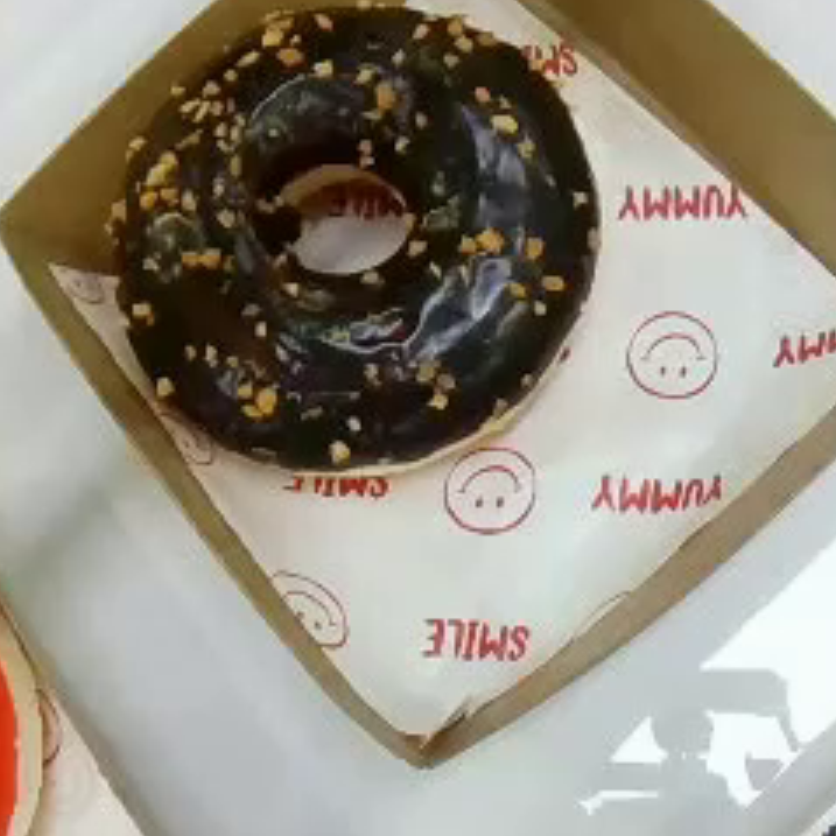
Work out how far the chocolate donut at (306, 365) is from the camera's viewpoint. about 0.219 meters
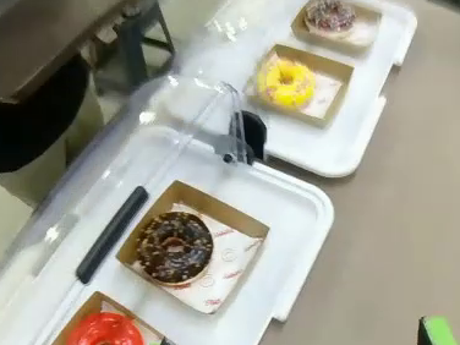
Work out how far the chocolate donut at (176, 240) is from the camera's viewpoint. about 0.525 meters
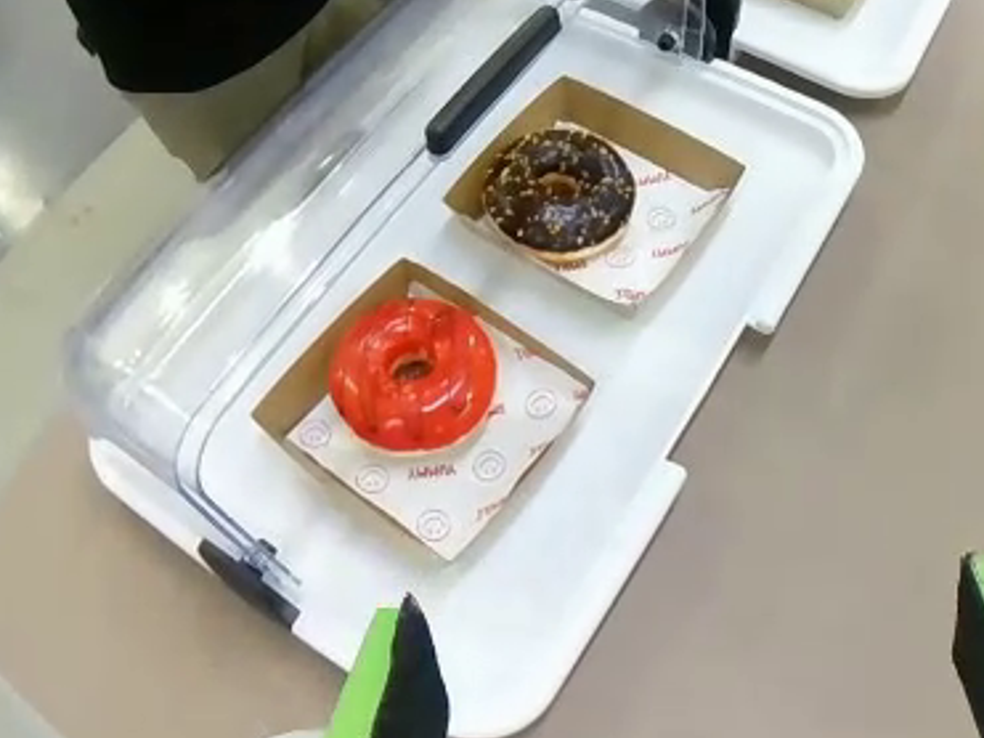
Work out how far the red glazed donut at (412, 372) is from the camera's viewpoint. about 0.520 meters
